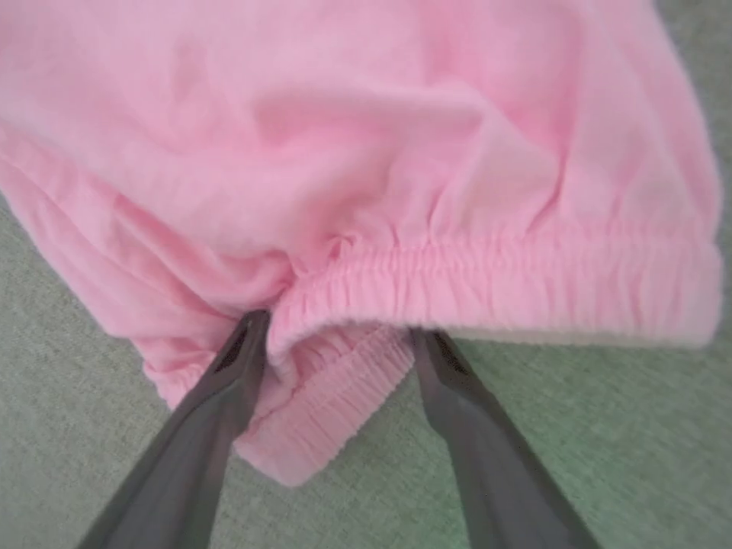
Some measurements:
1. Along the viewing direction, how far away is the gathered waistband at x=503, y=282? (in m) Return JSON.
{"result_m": 0.082}
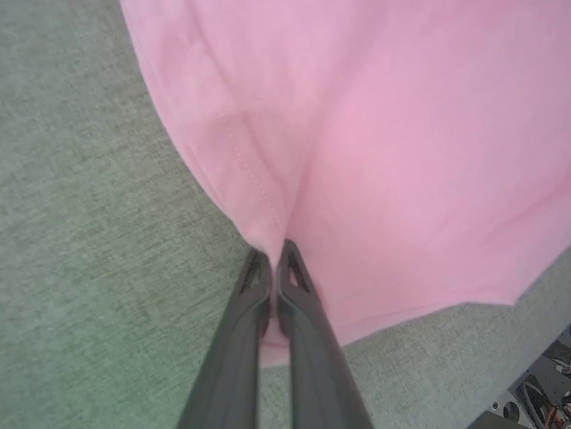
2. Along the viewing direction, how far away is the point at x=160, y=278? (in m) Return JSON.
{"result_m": 0.107}
